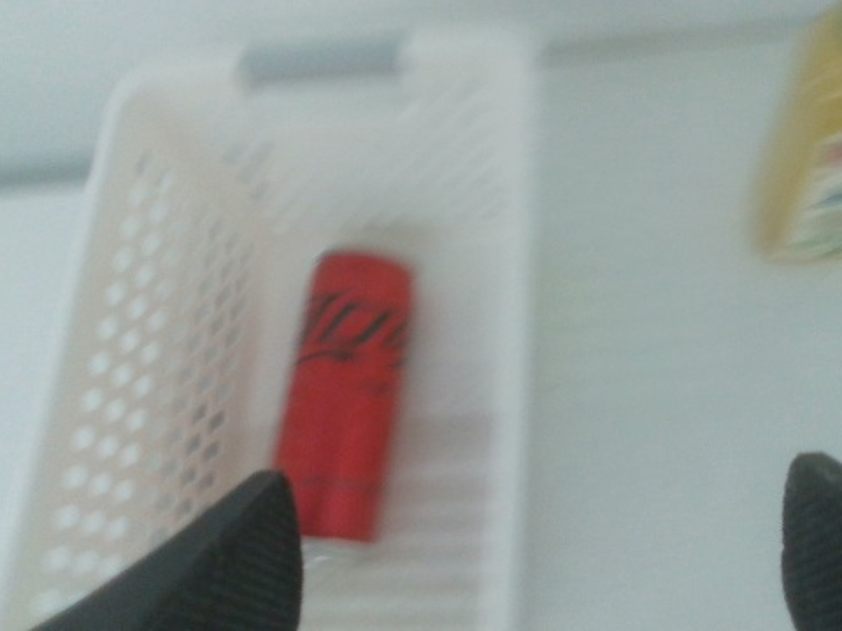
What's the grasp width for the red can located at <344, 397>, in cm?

4.8 cm

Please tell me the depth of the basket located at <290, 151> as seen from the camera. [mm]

387 mm

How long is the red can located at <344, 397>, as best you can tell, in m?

0.135 m

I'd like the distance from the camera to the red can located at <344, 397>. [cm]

35.6 cm

